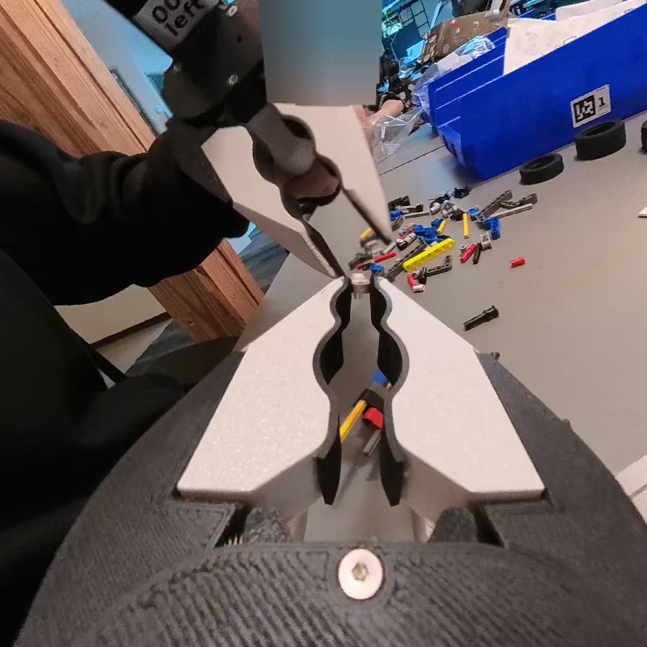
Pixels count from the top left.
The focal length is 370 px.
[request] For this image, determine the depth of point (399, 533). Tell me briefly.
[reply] I'd say 0.167m.
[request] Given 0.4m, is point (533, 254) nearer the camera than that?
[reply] Yes.
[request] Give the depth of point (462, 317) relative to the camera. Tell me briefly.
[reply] It's about 0.261m away.
